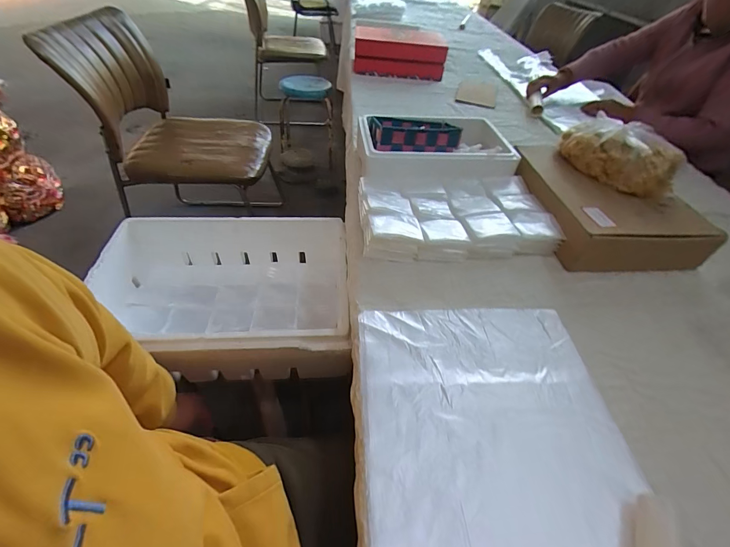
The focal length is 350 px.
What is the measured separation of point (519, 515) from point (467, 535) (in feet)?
0.19

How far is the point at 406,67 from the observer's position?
1178mm

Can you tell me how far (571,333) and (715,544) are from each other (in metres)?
0.25

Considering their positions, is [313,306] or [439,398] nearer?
[439,398]

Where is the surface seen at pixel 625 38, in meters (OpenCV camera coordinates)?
(0.793, -0.716, 1.056)

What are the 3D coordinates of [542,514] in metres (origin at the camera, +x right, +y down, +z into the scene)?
(0.179, 0.243, 0.350)

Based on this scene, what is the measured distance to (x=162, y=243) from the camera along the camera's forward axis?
2.489 ft

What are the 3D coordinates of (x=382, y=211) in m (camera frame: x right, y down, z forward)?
(0.030, -0.108, 0.604)

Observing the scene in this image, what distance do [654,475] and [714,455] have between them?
8.8 cm

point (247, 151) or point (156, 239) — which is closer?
point (156, 239)

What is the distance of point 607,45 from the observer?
105.4 centimetres

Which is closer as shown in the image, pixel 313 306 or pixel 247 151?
pixel 313 306

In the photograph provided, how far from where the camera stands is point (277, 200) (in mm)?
1602

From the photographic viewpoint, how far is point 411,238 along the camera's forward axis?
1.869 feet

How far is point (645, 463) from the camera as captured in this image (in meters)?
0.39

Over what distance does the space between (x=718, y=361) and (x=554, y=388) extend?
26.3cm

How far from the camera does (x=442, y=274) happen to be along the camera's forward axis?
57.2 cm

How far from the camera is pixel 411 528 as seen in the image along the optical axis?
337 mm

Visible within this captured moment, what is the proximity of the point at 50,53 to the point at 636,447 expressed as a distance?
139.1cm

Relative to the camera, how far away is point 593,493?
0.36 m

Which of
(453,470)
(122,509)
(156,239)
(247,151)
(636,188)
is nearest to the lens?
(122,509)

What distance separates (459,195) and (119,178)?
1.01m

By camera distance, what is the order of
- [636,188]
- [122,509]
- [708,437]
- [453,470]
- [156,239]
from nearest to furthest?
[122,509], [453,470], [708,437], [636,188], [156,239]
